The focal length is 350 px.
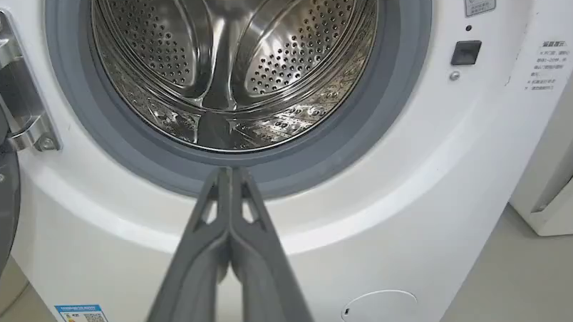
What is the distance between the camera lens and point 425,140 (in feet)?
1.29

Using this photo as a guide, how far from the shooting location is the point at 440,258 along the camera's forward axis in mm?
489

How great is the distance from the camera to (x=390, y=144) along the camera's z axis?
393 millimetres

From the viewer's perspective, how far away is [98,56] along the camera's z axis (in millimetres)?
352

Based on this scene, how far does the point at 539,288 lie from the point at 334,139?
57.6 centimetres

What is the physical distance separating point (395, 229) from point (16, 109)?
432 millimetres

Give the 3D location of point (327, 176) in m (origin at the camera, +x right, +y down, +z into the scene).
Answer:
(0.044, 0.018, 0.403)

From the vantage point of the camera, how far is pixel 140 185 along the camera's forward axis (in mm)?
383

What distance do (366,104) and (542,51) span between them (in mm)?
153

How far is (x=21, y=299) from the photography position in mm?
615

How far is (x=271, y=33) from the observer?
667mm

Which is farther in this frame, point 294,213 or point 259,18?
point 259,18

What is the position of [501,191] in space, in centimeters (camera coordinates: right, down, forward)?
(24.0, 3.5, 42.5)

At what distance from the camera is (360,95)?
0.40 meters

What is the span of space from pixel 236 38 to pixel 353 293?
1.612 ft

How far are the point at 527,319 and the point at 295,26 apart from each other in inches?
26.35

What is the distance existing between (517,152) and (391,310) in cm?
30.4

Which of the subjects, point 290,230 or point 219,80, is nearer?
point 290,230

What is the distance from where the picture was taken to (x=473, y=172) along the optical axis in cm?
40.1

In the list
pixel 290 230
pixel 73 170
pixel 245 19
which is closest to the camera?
pixel 73 170

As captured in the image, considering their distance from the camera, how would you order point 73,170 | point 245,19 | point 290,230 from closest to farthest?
1. point 73,170
2. point 290,230
3. point 245,19

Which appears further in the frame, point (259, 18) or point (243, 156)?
point (259, 18)

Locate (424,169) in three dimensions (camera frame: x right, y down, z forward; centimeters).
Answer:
(14.9, 0.9, 40.9)
